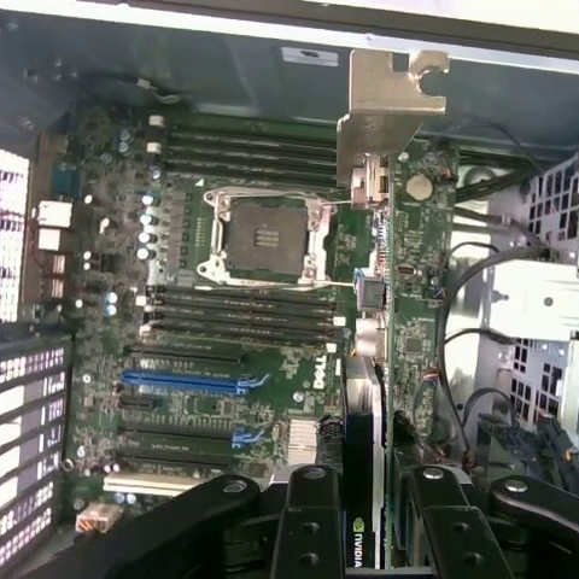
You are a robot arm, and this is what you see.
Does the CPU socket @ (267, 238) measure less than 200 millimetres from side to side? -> yes
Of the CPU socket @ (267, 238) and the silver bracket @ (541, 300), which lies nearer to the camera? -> silver bracket
